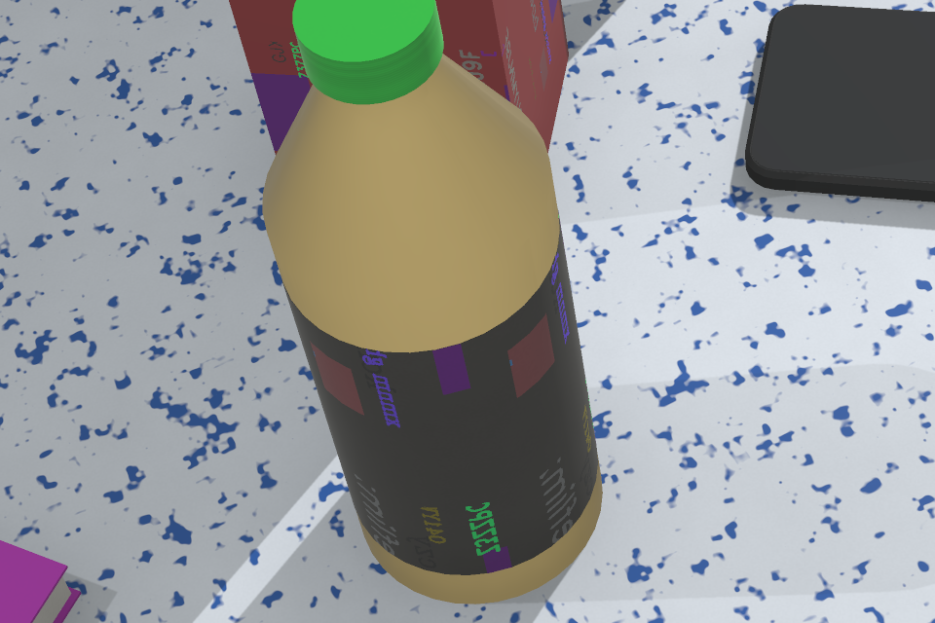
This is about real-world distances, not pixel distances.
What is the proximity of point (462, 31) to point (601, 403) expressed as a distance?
10.9 cm

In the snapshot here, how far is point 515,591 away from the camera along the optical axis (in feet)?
2.031

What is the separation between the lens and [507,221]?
1.704 ft

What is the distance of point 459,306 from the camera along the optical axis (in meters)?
0.522

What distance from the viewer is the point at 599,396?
65.6cm

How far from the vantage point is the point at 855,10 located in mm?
719

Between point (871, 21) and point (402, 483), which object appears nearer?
point (402, 483)

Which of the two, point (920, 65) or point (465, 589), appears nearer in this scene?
point (465, 589)

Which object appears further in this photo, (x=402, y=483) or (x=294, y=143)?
(x=402, y=483)

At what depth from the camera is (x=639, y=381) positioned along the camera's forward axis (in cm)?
65.8

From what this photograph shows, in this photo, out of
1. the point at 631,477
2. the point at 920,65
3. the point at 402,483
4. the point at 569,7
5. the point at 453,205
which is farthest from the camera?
the point at 569,7

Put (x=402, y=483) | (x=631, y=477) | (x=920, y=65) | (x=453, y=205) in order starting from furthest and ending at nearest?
(x=920, y=65)
(x=631, y=477)
(x=402, y=483)
(x=453, y=205)

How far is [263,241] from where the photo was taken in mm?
706

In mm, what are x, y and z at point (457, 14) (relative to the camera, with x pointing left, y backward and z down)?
(3, -627, -79)

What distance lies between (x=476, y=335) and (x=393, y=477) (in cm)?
6.1

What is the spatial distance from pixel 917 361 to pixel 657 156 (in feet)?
0.348

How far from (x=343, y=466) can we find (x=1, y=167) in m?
0.195

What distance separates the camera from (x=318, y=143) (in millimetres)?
510

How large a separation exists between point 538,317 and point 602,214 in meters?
0.155

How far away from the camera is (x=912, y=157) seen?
68.2 cm

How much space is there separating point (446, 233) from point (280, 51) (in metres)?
0.157

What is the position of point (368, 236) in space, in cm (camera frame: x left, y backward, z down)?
(2.1, -51.2, -1.6)

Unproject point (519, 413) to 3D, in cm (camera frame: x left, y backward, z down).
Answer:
(-1.2, -56.2, 2.4)
